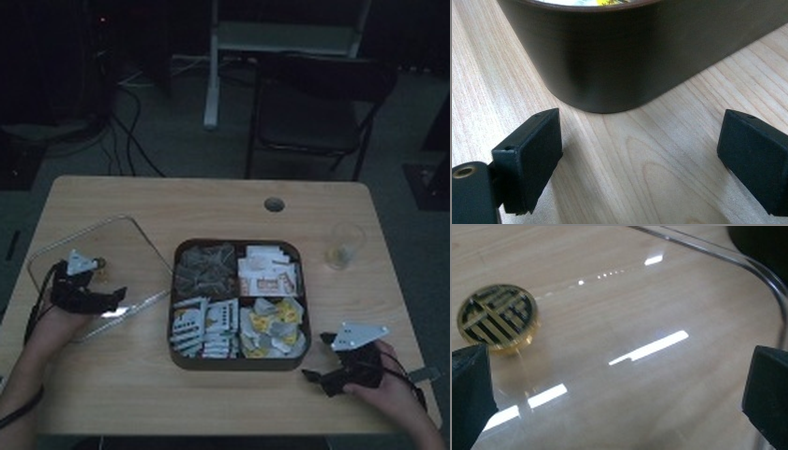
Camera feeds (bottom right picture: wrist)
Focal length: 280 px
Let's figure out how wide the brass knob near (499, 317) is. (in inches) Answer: Approximately 1.3 in.
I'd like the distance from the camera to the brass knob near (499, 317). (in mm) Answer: It's 116 mm away.
